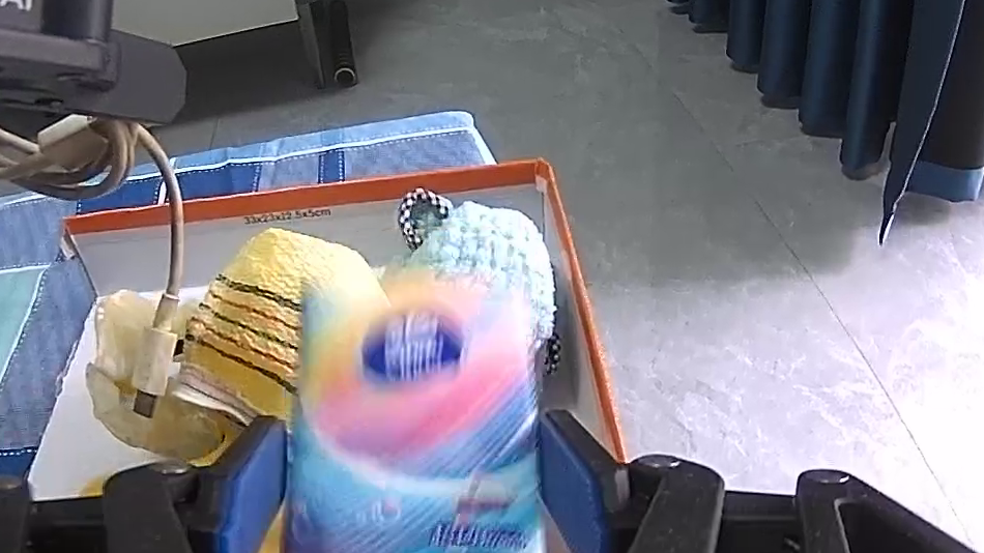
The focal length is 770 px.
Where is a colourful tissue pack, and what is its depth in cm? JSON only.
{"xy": [415, 517], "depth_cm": 12.1}
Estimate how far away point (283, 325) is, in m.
0.224
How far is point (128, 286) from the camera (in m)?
0.364
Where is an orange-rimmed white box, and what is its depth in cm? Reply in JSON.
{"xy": [122, 245], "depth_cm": 35.3}
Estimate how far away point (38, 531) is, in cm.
8.2
